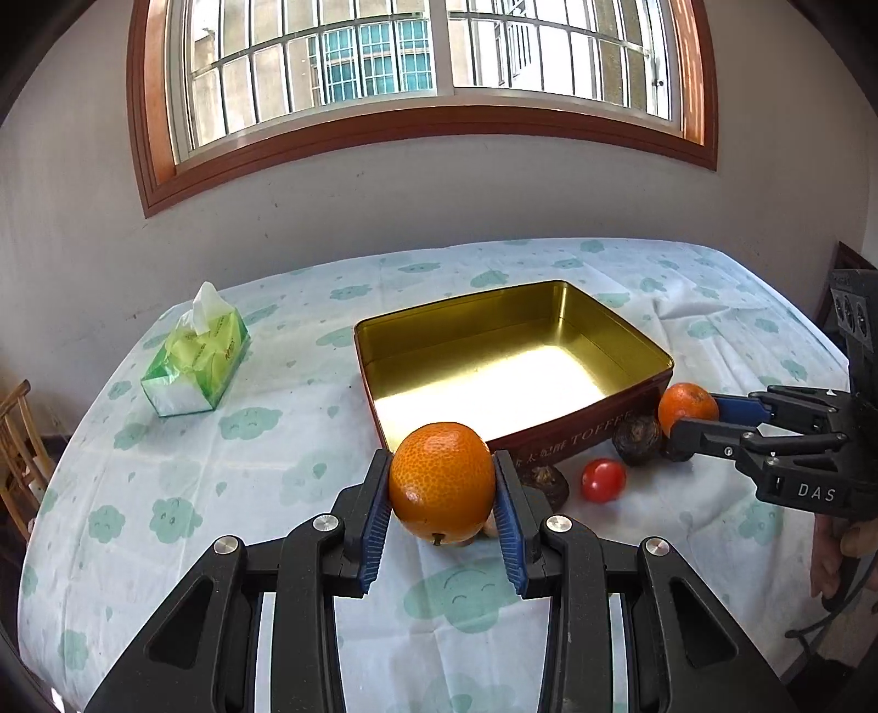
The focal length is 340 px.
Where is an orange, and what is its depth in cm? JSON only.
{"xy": [443, 466], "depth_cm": 9.7}
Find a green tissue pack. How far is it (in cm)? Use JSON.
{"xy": [193, 367], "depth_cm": 27.7}
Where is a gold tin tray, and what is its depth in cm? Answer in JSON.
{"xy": [538, 367], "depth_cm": 31.8}
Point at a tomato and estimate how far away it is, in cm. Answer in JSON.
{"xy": [602, 476], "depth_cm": 19.1}
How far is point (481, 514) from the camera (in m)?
0.10
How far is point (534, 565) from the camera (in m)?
0.06
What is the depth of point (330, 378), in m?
0.33
